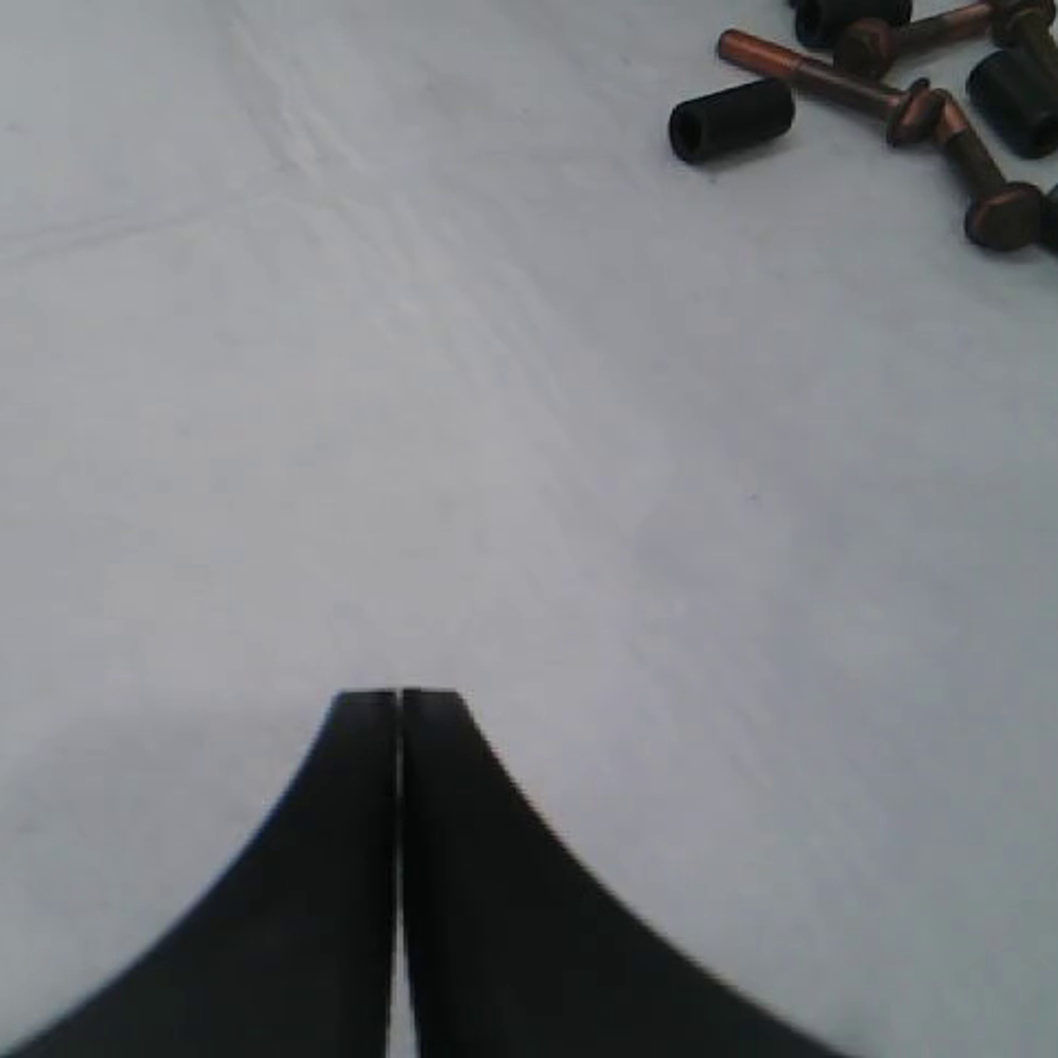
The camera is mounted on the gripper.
**Question:** length the black sleeve please
(Unit: inches)
**Answer:** Approximately 1.5in.

**Question:** Looking at the picture, what's the actual width of the black sleeve, in inches?
**Answer:** About 0.8in.

**Question:** What depth does the camera see the bolt at, in inches?
**Answer:** The depth is 14.0in.

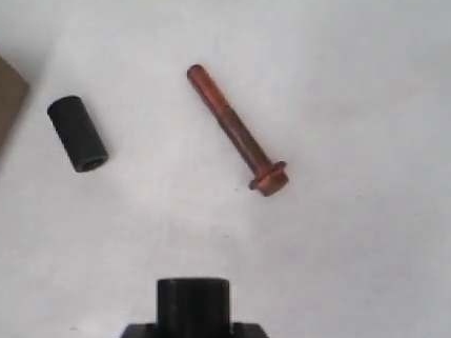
**Question:** length the loose sleeve please
(Unit: inches)
**Answer:** Approximately 1.5in.

**Question:** Looking at the picture, what's the actual width of the loose sleeve, in inches?
**Answer:** About 0.8in.

**Question:** What depth does the camera see the loose sleeve at, in inches?
**Answer:** The depth is 10.3in.

